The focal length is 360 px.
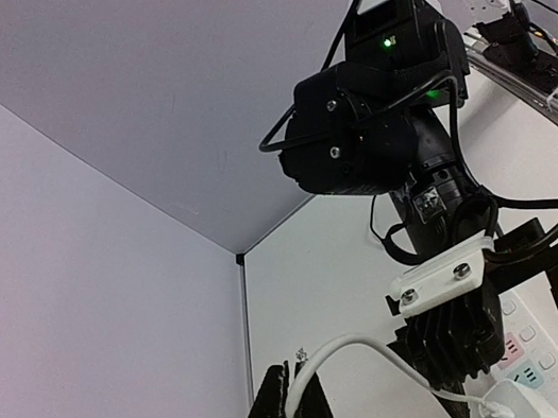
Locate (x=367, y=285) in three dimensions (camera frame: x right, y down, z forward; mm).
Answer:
(146, 129, 584)

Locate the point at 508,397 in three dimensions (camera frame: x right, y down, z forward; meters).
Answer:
(0.232, 0.196, 0.284)

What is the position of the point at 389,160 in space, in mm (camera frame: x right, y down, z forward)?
(58, -25, 183)

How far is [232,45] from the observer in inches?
25.17

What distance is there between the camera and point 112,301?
0.590 m

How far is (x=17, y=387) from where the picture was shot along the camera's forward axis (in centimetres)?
36.6

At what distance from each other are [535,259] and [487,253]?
0.030m

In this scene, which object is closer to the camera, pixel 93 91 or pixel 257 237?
pixel 93 91

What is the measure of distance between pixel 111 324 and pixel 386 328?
453 millimetres

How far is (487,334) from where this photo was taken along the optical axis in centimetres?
11.0

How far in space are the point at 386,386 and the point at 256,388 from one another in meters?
0.291

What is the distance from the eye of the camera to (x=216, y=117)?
0.731 meters

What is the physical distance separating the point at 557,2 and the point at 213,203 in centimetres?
90.6

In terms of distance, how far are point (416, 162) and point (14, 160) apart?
0.726 metres

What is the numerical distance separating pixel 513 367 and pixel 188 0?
2.453 feet

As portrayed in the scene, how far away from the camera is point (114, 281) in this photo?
24.59 inches

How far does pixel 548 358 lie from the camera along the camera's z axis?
0.287 m

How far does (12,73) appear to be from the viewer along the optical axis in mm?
598

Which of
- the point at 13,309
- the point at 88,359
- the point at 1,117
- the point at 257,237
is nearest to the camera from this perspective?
the point at 13,309

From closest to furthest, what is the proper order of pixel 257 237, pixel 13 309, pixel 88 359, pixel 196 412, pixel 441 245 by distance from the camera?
pixel 441 245
pixel 13 309
pixel 88 359
pixel 196 412
pixel 257 237

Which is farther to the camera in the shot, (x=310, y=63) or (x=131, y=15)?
(x=310, y=63)

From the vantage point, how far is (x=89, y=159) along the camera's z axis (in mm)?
756

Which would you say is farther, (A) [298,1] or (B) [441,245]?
(A) [298,1]
